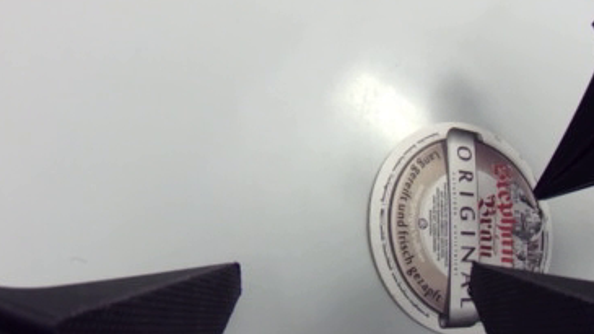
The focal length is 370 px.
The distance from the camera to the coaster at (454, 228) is sixteen centimetres.
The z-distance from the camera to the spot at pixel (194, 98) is sixteen centimetres.
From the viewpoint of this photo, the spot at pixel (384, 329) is fourteen centimetres away.
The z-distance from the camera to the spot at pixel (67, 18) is seventeen centimetres.
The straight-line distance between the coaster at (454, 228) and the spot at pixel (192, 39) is fifteen centimetres.
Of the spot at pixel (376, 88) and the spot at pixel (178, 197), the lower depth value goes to the spot at pixel (178, 197).
